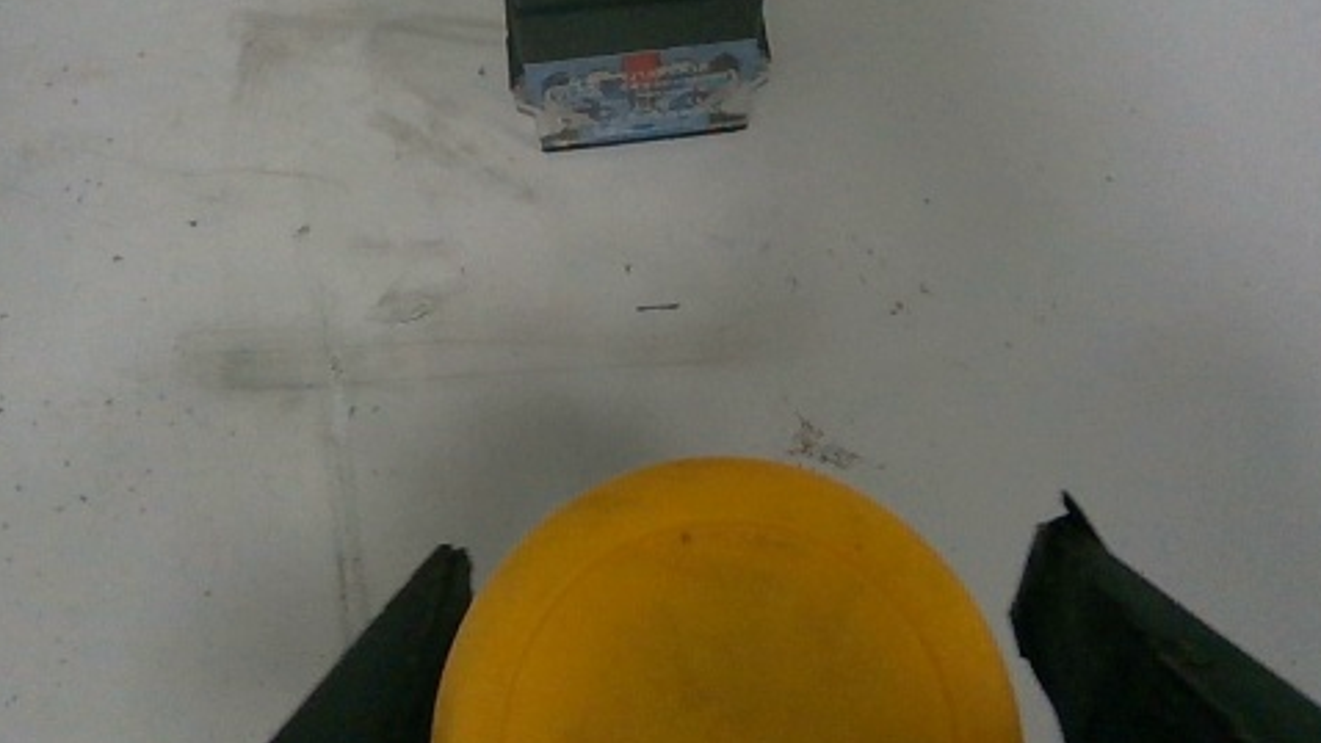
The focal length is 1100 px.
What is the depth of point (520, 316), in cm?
15.7
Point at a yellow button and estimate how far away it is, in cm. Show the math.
Pixel: (730, 733)
Edges: (438, 707), (1015, 707)
Apparent size = 1015 − 438 = 577 px
Actual size ≈ 3.8 cm
Depth = focal length × actual size ÷ apparent size = 1100 × 3.8 ÷ 577 = 7.2 cm
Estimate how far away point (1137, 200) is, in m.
0.160
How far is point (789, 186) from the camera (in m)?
0.163
